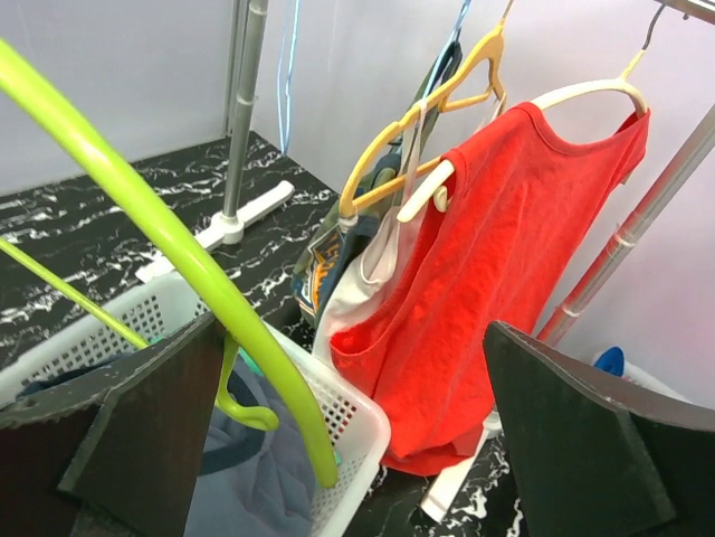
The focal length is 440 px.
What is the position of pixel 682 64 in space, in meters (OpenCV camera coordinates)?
(0.392, -0.255, 0.530)

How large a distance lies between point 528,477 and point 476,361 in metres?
0.390

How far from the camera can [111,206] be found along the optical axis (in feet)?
2.461

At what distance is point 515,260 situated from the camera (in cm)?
43.3

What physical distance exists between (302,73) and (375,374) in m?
0.674

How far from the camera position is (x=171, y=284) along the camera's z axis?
1.822ft

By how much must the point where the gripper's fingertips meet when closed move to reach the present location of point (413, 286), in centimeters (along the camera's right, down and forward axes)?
(4.8, -0.7, 24.2)

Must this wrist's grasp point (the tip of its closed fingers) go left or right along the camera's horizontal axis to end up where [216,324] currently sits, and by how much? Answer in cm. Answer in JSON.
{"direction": "left", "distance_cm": 4.2}

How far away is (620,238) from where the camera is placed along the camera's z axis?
0.426m

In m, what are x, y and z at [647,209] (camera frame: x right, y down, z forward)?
(0.261, -0.058, 0.396)

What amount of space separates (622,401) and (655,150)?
64.1 cm

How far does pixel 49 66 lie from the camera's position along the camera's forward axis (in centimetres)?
69.9

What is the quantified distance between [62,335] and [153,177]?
45.9 cm

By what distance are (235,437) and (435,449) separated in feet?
0.891

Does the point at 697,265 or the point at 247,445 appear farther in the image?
the point at 697,265

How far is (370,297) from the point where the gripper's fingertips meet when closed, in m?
0.295

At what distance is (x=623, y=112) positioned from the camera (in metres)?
0.586

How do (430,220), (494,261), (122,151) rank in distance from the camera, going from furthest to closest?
(122,151) → (494,261) → (430,220)

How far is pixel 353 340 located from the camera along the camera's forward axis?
1.598 ft

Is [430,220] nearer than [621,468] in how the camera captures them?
No

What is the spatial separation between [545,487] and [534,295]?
0.435 metres

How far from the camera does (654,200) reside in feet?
1.277

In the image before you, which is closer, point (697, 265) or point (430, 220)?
point (430, 220)

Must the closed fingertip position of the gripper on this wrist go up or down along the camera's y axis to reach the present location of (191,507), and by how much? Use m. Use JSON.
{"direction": "down", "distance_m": 0.040}

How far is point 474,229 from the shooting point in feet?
1.177

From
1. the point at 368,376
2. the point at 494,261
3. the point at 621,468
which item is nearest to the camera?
the point at 621,468

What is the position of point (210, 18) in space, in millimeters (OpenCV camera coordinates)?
(-300, -504, 857)
